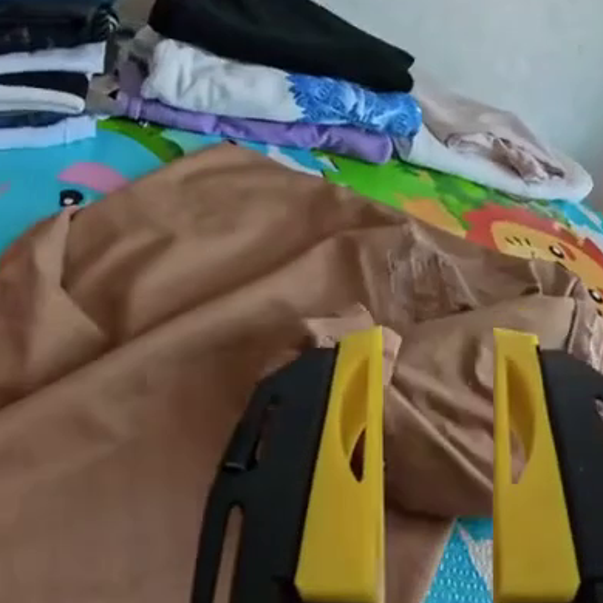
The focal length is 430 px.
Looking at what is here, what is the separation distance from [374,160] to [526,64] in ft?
2.452

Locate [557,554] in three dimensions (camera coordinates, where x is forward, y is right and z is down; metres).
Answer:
(0.054, 0.038, 0.041)

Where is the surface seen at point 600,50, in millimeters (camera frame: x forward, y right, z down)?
(996, 853, -814)

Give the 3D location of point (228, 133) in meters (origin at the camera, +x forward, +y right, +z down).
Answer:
(0.603, -0.113, -0.232)

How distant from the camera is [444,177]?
75.6 cm

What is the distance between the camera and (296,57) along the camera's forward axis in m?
0.569

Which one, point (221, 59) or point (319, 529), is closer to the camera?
point (319, 529)

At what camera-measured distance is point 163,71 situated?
1.683 feet

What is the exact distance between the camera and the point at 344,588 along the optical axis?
0.197ft

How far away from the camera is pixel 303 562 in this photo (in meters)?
0.065

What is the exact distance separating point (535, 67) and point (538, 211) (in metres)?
0.571

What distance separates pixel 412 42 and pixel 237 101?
61.8 cm

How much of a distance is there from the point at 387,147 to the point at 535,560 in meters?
0.682

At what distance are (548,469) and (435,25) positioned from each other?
111.9 centimetres

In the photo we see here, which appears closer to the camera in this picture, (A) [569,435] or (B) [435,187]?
(A) [569,435]

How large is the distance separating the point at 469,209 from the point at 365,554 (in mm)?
708

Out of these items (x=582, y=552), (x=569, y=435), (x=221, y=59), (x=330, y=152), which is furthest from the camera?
(x=330, y=152)

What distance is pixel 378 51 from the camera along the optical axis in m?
0.619

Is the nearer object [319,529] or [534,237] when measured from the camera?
[319,529]

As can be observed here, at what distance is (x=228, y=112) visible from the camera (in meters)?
0.572

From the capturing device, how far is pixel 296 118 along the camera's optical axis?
23.26 inches

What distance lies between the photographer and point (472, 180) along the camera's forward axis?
0.774 m

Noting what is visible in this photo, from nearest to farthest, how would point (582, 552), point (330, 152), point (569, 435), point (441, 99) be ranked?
point (582, 552), point (569, 435), point (330, 152), point (441, 99)
